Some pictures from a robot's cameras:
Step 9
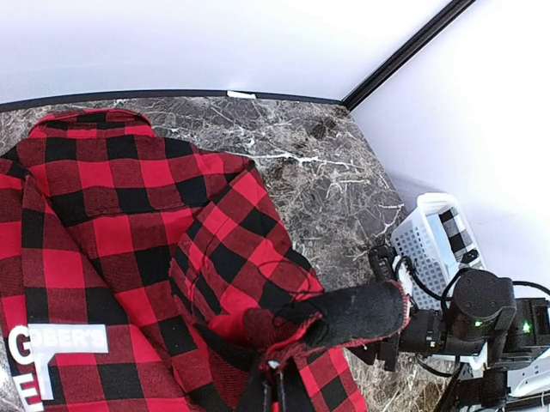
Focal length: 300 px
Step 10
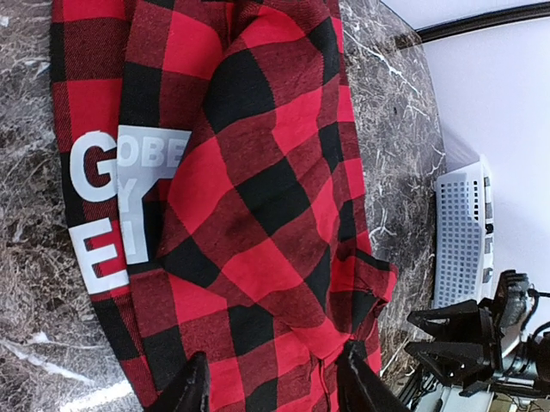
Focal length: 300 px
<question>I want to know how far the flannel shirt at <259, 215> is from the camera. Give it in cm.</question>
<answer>Close to 17.3 centimetres.</answer>
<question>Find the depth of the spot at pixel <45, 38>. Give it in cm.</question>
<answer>That's 11.2 centimetres.</answer>
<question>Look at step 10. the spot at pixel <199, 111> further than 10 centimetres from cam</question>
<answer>yes</answer>
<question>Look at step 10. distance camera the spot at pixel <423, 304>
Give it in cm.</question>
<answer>I'd estimate 47.2 centimetres.</answer>
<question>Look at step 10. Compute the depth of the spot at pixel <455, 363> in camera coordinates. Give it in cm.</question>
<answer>Close to 23.2 centimetres.</answer>
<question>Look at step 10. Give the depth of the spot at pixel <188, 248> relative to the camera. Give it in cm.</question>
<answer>It's roughly 15.1 centimetres from the lens.</answer>
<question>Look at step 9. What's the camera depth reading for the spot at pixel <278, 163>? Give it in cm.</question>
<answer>Estimated at 48.0 centimetres.</answer>
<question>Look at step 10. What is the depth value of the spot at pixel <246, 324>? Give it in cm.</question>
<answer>19.3 centimetres.</answer>
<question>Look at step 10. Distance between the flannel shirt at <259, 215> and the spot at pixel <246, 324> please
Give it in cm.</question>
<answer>It's about 7.9 centimetres.</answer>
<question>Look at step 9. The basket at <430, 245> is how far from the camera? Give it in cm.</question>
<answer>The depth is 45.9 centimetres.</answer>
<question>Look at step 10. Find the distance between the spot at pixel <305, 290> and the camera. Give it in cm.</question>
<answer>18.6 centimetres or so.</answer>
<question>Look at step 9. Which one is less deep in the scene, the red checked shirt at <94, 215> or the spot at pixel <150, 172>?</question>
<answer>The red checked shirt at <94, 215> is the nearer one.</answer>
